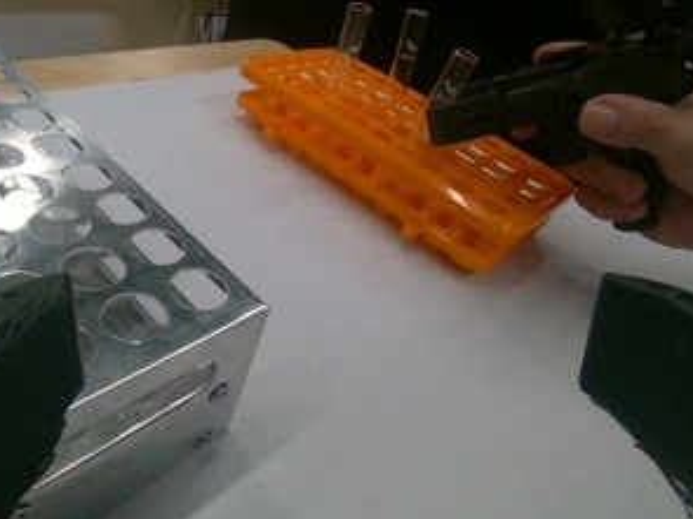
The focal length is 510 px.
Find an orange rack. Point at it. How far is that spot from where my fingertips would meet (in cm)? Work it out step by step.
Where the fingertips would meet: at (323, 310), depth ≈ 11.2 cm
Orange rack: at (468, 193), depth ≈ 31.7 cm
Forward = object depth − fingertip depth = 31.7 − 11.2 = 20.5 cm
Right of the fingertips ≈ 11.0 cm
Down from the fingertips ≈ -6.1 cm
Distance = √(forward² + right² + down²) = √(20.5² + 11.0² + (-6.1)²) = 24.1 cm
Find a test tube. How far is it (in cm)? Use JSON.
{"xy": [461, 64], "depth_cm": 29.2}
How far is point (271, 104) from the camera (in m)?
0.408
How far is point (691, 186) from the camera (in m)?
0.269
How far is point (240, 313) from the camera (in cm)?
15.9
